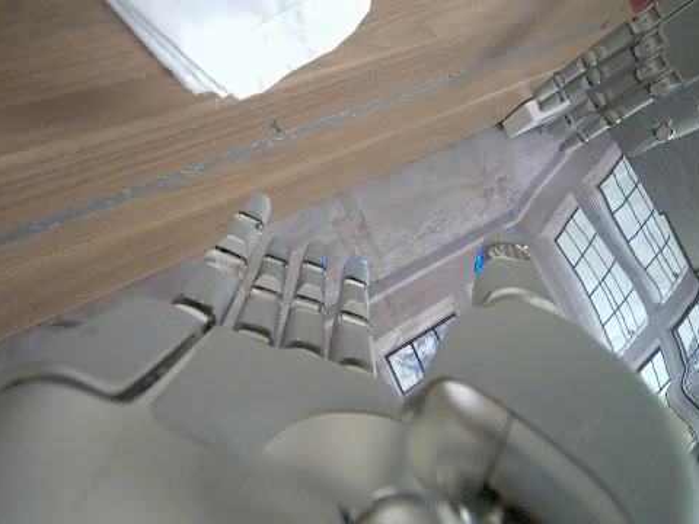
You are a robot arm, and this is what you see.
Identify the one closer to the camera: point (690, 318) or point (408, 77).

Point (408, 77)

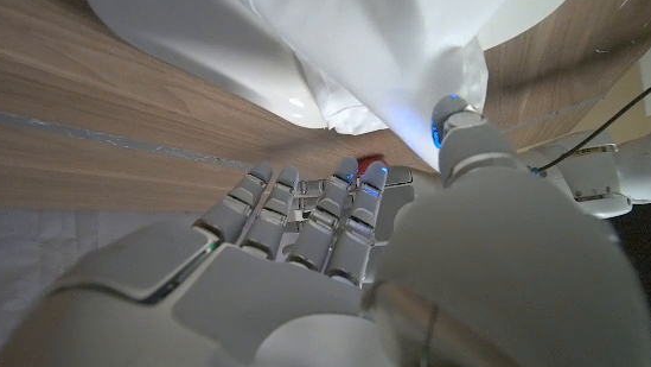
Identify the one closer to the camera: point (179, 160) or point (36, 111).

Point (36, 111)

